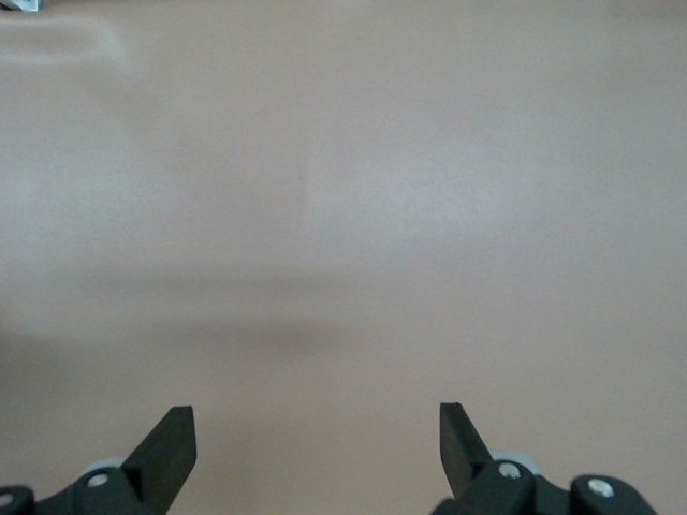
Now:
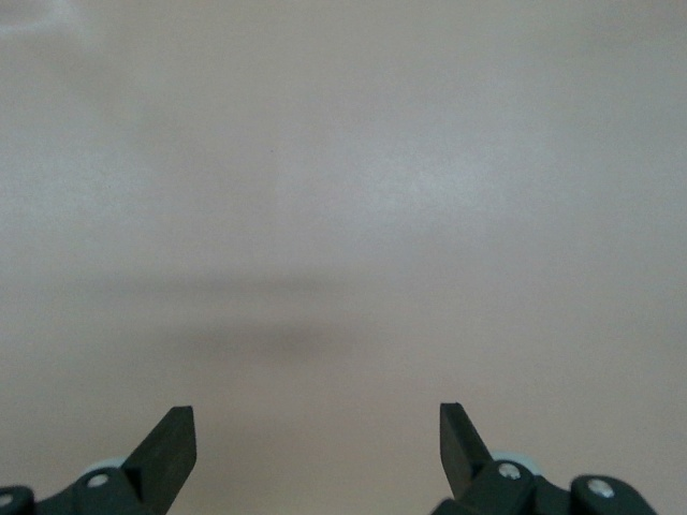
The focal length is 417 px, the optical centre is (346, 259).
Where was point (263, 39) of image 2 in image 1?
[296, 72]
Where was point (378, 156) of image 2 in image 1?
[404, 186]
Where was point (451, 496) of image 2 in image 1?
on the gripper
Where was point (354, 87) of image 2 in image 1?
[383, 120]
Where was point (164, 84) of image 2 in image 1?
[200, 113]
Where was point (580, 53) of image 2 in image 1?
[602, 91]
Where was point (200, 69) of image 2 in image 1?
[234, 99]
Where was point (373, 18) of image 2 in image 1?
[402, 54]
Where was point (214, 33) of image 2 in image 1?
[249, 66]
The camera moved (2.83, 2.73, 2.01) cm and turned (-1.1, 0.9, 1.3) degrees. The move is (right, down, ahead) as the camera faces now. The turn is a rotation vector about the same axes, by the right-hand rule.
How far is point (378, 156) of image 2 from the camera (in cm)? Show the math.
Match in image 1: (404, 186)
Lens distortion: small
Without the rotation = (404, 186) rotated by (1.1, -0.9, -1.3) degrees = (396, 177)
Shift in y = 177 - 156 = 21 px
Pixels from centre = 177 - 259 = -82 px
Depth = (focal length × move down - pixels from centre × move ahead) / shift = (417 × 2.73 - (-82) × 2.01) / 21 = (1138.41 - (-164.82)) / 21 = 1303.23 / 21 = 62.1 cm
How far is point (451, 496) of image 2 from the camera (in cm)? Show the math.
Match in image 1: it moves with the camera, so can't triangulate
Estimated depth ≈ 64.6 cm
